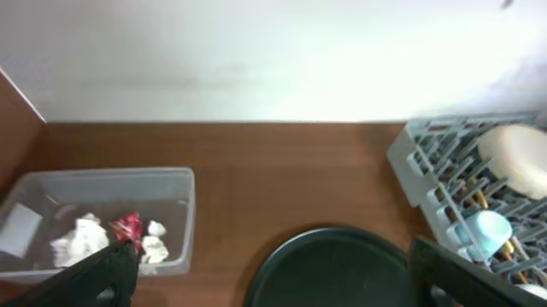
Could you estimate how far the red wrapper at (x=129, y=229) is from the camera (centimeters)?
52.2 cm
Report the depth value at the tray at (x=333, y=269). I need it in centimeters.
53.1 cm
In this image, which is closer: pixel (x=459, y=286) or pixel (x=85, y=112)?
Pixel (x=459, y=286)
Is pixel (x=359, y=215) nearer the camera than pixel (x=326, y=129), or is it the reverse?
Pixel (x=359, y=215)
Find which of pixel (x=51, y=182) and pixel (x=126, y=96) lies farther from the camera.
Pixel (x=126, y=96)
